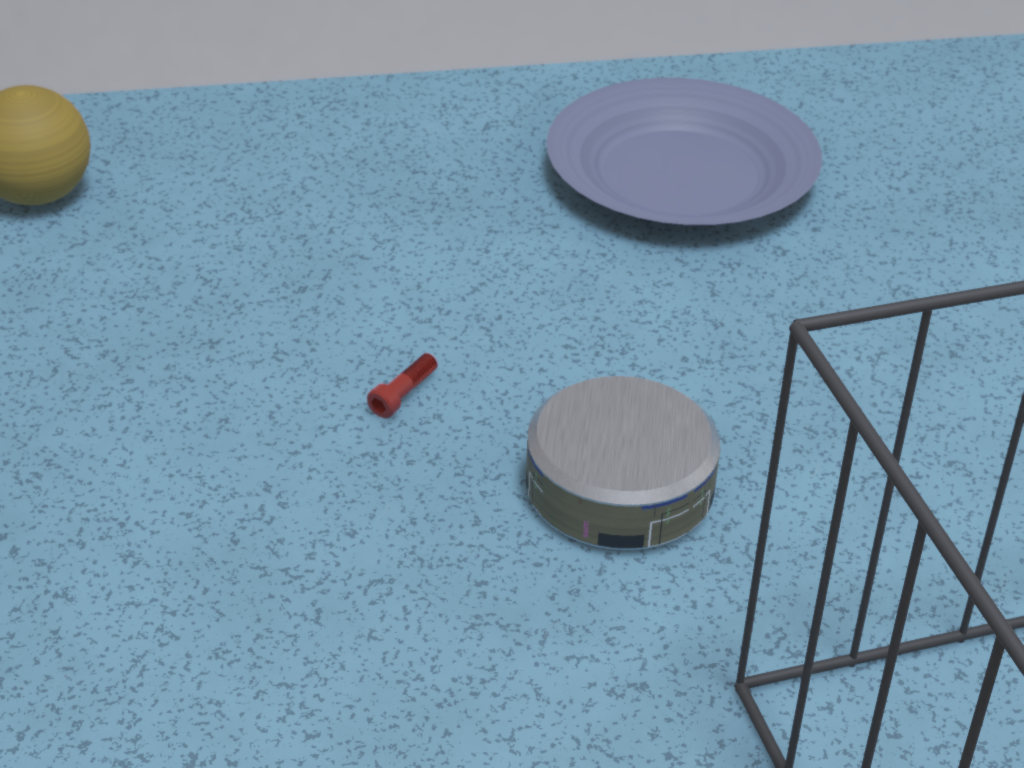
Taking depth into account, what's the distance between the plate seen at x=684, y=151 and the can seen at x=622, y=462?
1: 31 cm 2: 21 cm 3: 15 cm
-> 1
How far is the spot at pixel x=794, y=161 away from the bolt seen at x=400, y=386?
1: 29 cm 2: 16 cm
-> 1
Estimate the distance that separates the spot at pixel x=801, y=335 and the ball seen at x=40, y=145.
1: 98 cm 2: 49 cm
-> 2
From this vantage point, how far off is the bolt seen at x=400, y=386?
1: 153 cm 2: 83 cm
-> 2
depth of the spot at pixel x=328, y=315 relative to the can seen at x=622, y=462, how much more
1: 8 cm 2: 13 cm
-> 2
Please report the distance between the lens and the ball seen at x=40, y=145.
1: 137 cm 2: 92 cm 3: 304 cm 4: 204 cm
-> 2
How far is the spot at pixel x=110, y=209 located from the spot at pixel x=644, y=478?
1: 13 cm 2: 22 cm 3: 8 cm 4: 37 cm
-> 4
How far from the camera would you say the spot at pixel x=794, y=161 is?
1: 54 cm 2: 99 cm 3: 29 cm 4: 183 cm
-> 2
